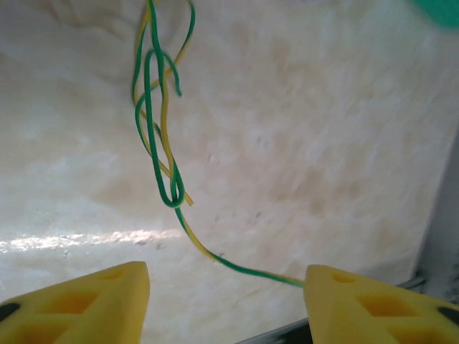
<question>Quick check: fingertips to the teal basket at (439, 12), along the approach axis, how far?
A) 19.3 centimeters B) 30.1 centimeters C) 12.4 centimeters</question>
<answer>B) 30.1 centimeters</answer>
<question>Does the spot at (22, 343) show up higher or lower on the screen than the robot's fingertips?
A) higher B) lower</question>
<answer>B) lower</answer>
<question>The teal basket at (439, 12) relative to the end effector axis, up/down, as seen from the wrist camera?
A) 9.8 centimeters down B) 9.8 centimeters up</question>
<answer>B) 9.8 centimeters up</answer>
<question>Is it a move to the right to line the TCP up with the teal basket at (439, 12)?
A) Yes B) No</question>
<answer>A) Yes</answer>
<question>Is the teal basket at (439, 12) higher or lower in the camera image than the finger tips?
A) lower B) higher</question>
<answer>B) higher</answer>
